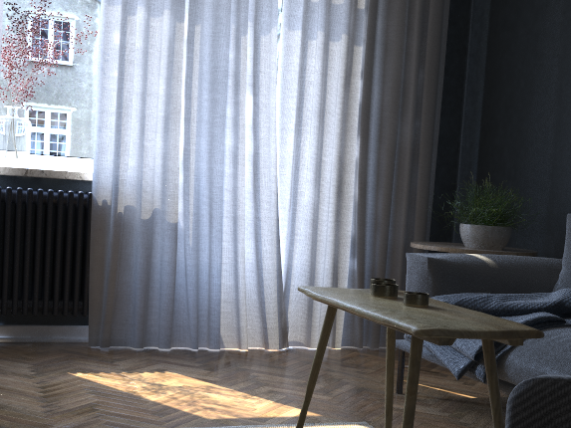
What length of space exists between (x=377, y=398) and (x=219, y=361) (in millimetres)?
878

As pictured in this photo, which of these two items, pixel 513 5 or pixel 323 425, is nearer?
pixel 323 425

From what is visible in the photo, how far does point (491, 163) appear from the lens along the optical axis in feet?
15.6

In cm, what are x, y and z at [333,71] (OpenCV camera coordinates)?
(25, -73, 455)

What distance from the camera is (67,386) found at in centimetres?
341

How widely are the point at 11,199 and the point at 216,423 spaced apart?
170 centimetres

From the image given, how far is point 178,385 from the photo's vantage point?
3540 millimetres

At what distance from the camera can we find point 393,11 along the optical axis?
4669 millimetres

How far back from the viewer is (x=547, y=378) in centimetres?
121

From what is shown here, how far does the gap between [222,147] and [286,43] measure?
2.08 ft

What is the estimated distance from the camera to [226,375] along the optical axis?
12.4 feet

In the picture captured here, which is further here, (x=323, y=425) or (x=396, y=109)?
(x=396, y=109)

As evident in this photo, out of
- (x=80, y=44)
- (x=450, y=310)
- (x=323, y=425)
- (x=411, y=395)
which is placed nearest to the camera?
(x=411, y=395)

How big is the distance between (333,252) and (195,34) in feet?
4.28

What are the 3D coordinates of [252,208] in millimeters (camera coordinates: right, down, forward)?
(-164, -26, 4450)

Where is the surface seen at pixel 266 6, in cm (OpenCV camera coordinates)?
(-9, -102, 440)

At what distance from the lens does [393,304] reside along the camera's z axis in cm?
218

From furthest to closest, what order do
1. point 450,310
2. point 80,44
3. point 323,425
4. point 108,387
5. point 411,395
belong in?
1. point 80,44
2. point 108,387
3. point 323,425
4. point 450,310
5. point 411,395

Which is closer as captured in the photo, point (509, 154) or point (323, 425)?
point (323, 425)

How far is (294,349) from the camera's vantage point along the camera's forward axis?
14.8 feet

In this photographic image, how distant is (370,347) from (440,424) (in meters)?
1.56

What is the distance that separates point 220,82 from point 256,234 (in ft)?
2.50

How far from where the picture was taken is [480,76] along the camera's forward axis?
16.1 feet
